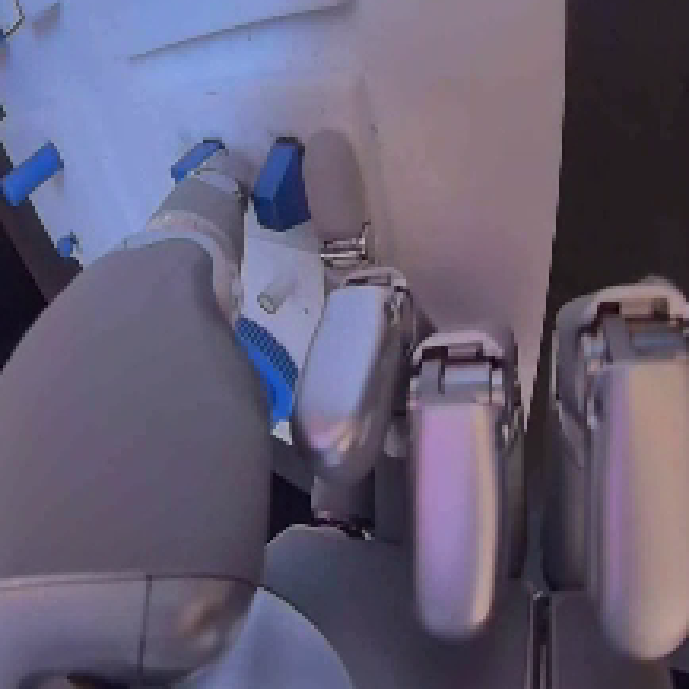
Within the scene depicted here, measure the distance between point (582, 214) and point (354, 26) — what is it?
7.1cm

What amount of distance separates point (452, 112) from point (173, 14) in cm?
9.2

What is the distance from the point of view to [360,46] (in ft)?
0.331

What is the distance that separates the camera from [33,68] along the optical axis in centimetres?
19.0

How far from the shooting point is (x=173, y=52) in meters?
0.134

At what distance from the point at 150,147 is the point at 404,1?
0.133m

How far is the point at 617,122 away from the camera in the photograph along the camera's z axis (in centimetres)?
8.3

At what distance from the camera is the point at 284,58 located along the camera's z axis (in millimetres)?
114

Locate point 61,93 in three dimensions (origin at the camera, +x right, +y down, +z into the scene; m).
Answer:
(-0.153, -0.107, 0.187)

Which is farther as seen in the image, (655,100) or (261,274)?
(261,274)

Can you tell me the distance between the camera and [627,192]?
3.62 inches

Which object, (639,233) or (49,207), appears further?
(49,207)

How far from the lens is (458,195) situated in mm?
117

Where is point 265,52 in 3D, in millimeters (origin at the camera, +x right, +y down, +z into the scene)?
(-23, -70, 116)

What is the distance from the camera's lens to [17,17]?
0.443ft

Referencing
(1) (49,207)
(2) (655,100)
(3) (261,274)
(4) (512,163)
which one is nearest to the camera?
(2) (655,100)

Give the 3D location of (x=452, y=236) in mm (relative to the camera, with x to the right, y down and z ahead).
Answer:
(32, -25, 126)

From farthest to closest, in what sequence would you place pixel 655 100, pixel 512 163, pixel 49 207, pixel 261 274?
1. pixel 49 207
2. pixel 261 274
3. pixel 512 163
4. pixel 655 100

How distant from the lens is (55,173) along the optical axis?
0.222 m

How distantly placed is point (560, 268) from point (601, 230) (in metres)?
0.016

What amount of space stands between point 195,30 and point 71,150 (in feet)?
0.502

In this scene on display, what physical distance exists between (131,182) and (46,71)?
78mm

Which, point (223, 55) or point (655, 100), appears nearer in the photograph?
point (655, 100)
